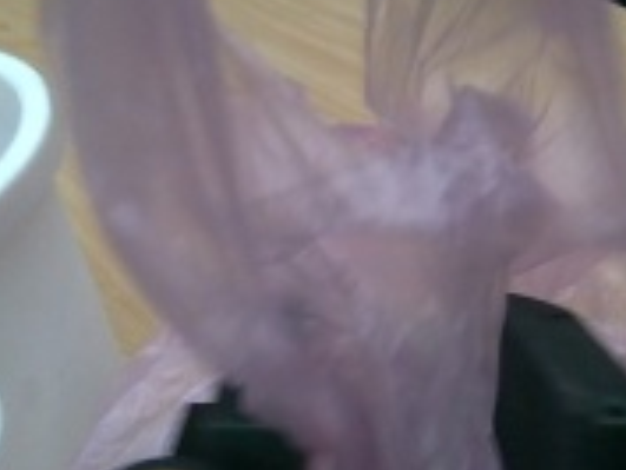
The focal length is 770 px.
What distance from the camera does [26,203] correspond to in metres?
0.141

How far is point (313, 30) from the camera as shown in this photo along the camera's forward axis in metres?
0.481

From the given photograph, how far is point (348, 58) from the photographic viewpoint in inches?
17.82

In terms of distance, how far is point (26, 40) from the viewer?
0.502 m

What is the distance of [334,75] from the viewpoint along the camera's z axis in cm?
44.2

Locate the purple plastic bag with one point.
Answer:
(394,348)

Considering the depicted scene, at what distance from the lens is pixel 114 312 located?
32.4 cm
